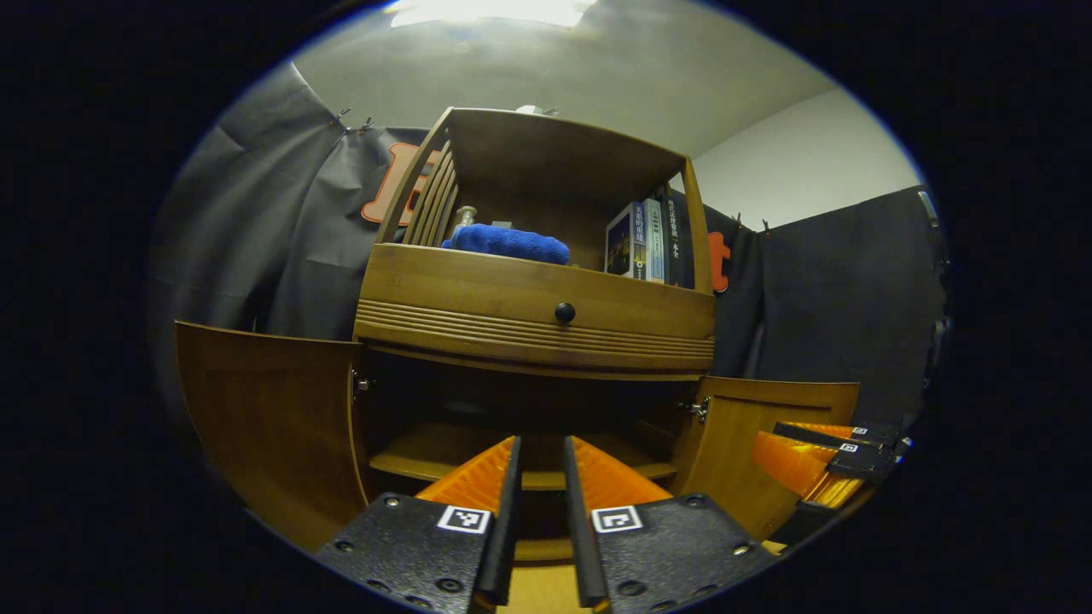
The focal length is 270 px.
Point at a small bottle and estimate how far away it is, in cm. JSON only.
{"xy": [465, 215], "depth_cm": 58.0}
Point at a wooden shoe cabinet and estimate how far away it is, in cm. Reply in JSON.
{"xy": [532, 315], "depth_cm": 33.7}
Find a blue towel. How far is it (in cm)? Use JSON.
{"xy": [509, 242], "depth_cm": 38.9}
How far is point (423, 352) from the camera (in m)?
0.316
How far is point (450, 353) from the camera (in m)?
0.321
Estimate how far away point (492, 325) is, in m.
0.326
